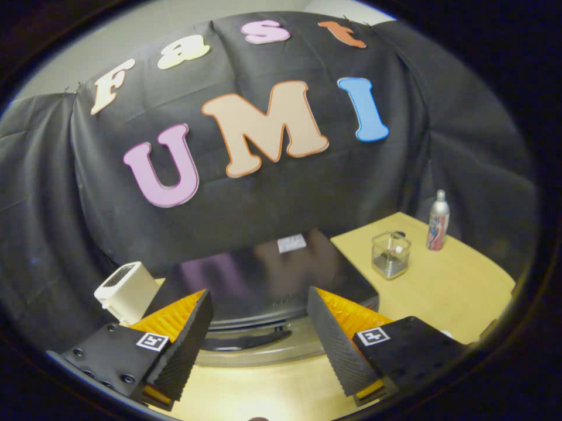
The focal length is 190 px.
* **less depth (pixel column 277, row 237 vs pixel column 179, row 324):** pixel column 179, row 324
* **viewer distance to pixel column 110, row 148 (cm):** 52.0
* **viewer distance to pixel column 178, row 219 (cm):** 63.2
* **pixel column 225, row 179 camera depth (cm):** 60.9
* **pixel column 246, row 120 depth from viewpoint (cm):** 55.2
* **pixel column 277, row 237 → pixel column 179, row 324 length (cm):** 61.6
